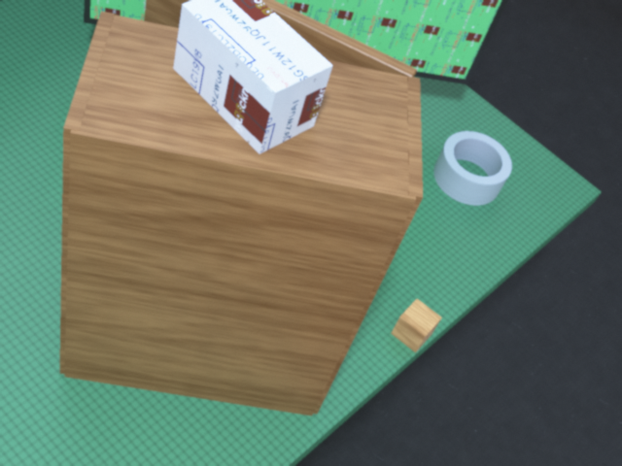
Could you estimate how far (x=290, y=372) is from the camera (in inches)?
40.22

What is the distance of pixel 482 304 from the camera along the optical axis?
203.7cm

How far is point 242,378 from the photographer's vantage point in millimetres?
1038

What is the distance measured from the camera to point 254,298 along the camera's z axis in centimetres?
91.4

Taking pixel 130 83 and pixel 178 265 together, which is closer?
pixel 130 83

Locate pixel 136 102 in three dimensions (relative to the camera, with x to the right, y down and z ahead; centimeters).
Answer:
(-14.8, -11.1, 78.4)

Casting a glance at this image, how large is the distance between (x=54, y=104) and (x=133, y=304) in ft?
1.612

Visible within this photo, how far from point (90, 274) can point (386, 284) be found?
46.9cm

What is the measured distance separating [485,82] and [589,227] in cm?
51.8

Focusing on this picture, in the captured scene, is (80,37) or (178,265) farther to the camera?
(80,37)

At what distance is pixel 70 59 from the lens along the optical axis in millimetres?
1373

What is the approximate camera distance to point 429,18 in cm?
130.4

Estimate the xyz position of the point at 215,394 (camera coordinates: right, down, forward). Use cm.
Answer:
(-11.1, 18.8, 107.1)

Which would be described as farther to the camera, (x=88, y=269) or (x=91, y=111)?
(x=88, y=269)

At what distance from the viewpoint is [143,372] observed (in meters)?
1.040

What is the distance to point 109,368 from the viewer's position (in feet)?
3.405

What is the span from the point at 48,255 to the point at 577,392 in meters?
1.233

